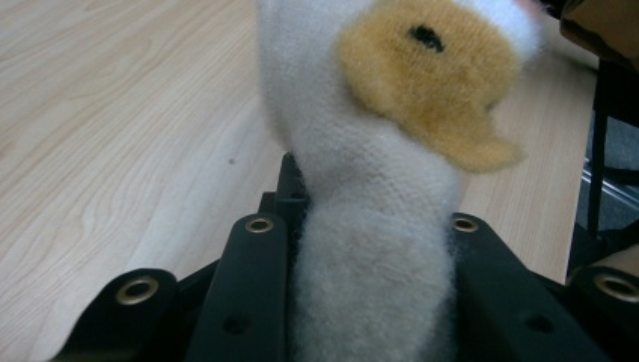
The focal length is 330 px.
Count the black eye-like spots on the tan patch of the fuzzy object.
There is one black eye-like spot on the tan patch.
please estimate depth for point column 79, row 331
2 inches.
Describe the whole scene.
A black gripper with brass-coloured ringed holes holds a fuzzy off-white item that has a tan patch and a dark spot on it. Beneath it is a pale wood-grain tabletop. Past the table's edge on the right, dark frame-like parts and a greyish floor can be seen.
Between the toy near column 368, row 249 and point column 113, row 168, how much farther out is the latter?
5 inches.
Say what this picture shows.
A fuzzy cream and tan soft item with a black eye-like spot is held between black gripper jaws above a light wooden surface.
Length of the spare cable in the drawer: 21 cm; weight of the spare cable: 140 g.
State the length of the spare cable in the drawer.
21 cm
